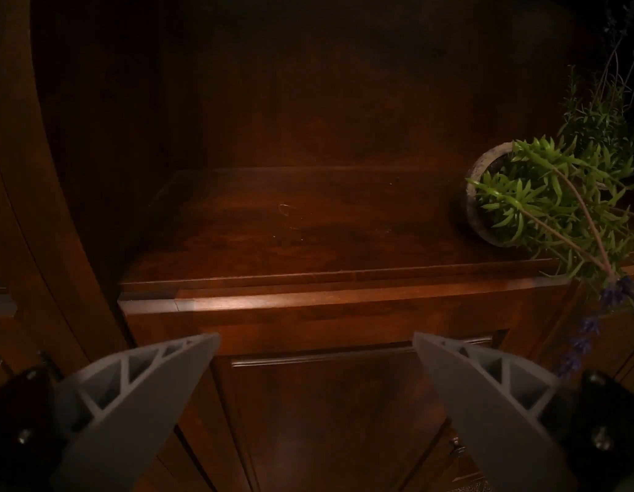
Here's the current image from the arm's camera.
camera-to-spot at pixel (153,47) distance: 33.5 centimeters
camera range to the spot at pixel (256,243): 27.0 centimeters
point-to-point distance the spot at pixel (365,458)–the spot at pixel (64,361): 40.9 centimeters
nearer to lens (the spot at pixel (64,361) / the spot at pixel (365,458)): The spot at pixel (64,361)
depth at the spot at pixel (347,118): 44.6 centimeters
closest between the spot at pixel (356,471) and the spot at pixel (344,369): The spot at pixel (344,369)
